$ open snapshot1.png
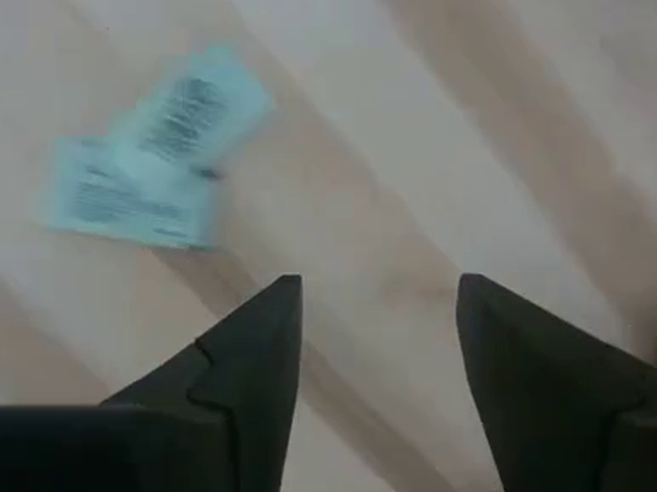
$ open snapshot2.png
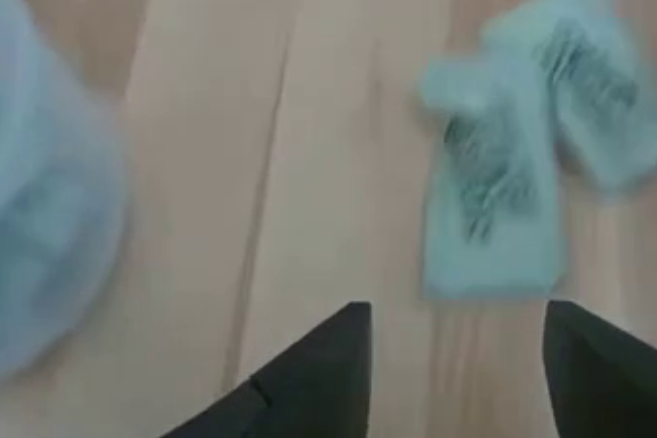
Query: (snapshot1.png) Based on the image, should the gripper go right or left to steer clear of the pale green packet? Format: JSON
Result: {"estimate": "right"}
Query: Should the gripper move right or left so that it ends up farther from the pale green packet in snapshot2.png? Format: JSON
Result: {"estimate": "left"}
